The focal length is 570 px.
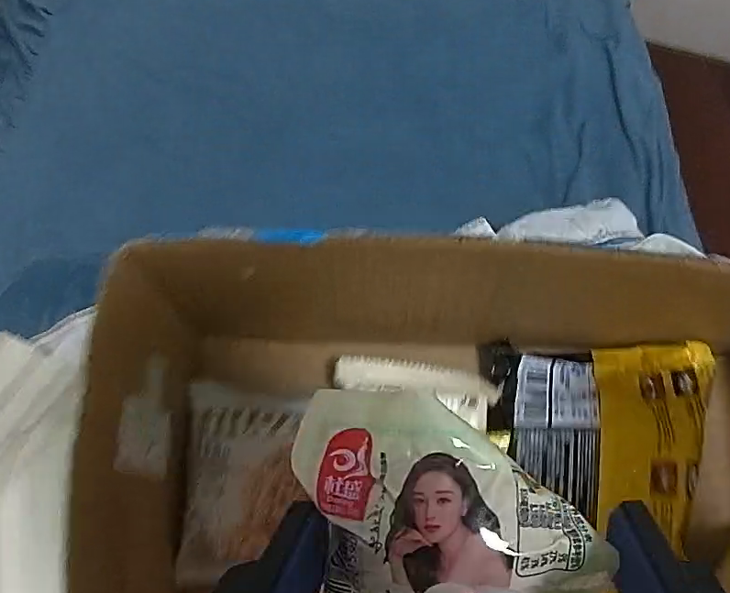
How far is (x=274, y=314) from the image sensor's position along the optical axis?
0.260m

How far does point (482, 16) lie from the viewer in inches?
33.32

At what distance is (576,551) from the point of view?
9.7cm

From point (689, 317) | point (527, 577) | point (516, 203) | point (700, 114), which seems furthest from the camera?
point (700, 114)

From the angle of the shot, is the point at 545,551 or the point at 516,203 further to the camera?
the point at 516,203

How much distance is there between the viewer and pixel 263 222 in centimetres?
71.7

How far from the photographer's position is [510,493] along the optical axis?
0.101m

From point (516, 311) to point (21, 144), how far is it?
2.919ft

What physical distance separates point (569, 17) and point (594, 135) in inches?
10.68

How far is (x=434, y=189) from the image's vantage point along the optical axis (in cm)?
70.9

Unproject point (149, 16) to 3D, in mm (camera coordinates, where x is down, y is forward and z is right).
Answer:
(-514, 899, -412)

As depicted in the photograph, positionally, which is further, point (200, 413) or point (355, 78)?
point (355, 78)

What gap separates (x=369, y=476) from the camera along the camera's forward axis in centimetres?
11.0

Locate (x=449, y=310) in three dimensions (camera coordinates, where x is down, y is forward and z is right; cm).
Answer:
(0.6, 24.6, 3.7)

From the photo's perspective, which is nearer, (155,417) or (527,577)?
(527,577)

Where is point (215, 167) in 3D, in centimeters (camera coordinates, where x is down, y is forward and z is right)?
(-18.1, 75.7, -21.1)

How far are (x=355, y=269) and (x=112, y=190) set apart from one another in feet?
2.148

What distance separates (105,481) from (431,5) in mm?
905

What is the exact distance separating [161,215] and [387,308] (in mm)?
570

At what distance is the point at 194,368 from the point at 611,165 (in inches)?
25.01

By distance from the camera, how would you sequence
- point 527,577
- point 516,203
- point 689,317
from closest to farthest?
1. point 527,577
2. point 689,317
3. point 516,203

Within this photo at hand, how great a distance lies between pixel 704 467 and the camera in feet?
0.813

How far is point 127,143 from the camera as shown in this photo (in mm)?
780
